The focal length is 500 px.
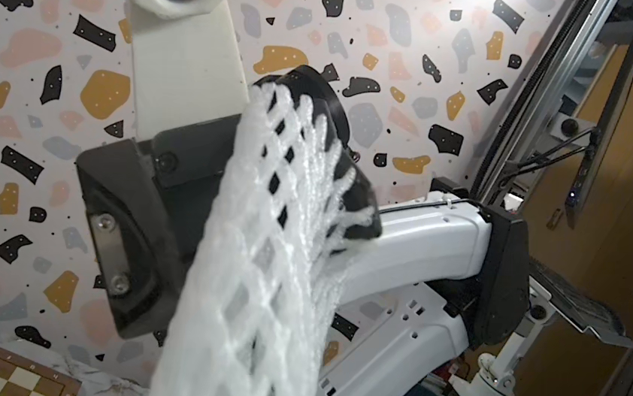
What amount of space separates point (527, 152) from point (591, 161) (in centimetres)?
12.4

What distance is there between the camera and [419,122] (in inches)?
29.14

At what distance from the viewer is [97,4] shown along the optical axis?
61.5 cm

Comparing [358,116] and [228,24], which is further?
[358,116]

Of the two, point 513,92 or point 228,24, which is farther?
point 513,92

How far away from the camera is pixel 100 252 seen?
6.85 inches

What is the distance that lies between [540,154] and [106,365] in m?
0.67

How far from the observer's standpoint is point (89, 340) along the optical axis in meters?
0.69

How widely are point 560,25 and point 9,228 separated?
810mm

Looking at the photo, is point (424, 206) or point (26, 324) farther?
point (26, 324)

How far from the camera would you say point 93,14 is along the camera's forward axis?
2.021 feet

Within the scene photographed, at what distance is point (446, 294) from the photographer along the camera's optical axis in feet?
1.55

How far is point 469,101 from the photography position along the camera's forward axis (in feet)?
2.45

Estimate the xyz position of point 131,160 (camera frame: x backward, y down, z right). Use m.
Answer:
(-0.171, -0.012, -0.064)

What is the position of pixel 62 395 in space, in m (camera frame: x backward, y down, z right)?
(-0.526, 0.190, -0.264)

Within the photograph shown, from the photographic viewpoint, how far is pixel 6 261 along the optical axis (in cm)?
64.5
